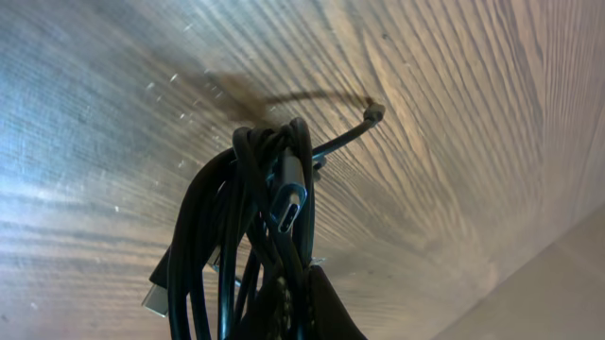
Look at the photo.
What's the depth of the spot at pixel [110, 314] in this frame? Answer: The camera is 21.3 cm from the spot at pixel [110, 314].
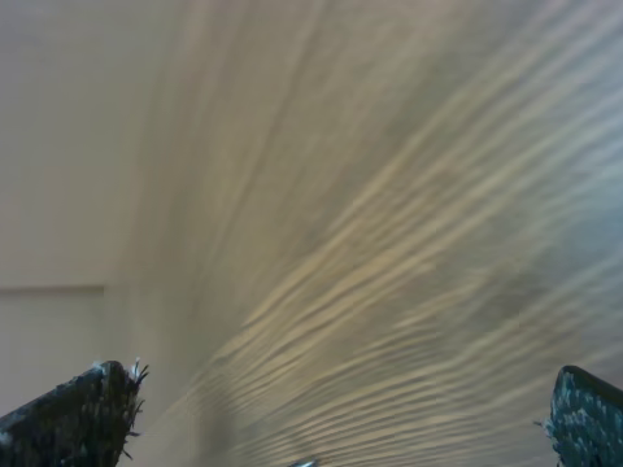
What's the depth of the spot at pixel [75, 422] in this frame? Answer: The camera is 8.0 cm from the spot at pixel [75, 422].
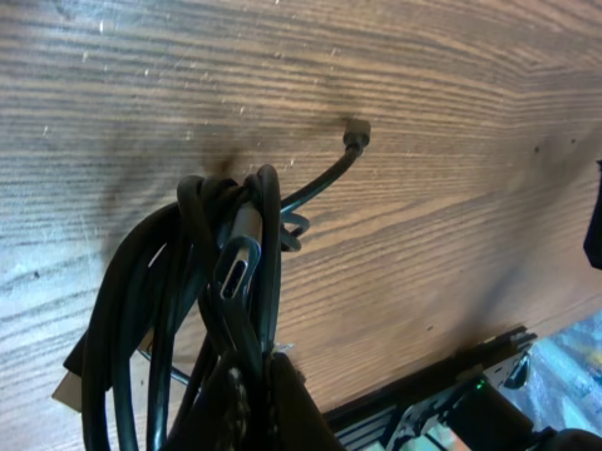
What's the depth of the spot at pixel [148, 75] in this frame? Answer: The camera is 13.9 cm from the spot at pixel [148, 75].
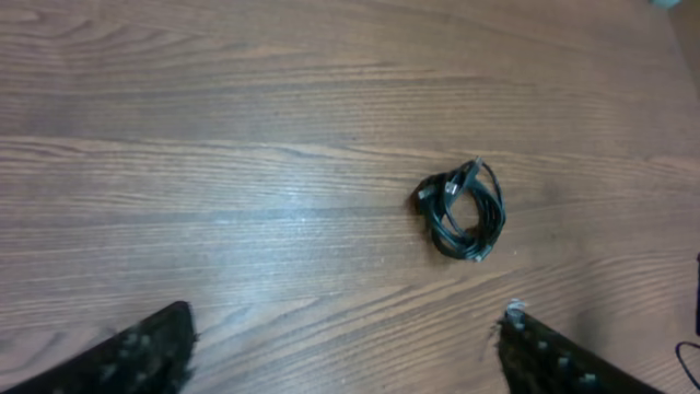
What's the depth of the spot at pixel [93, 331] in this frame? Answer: The camera is 28.4 cm from the spot at pixel [93, 331].
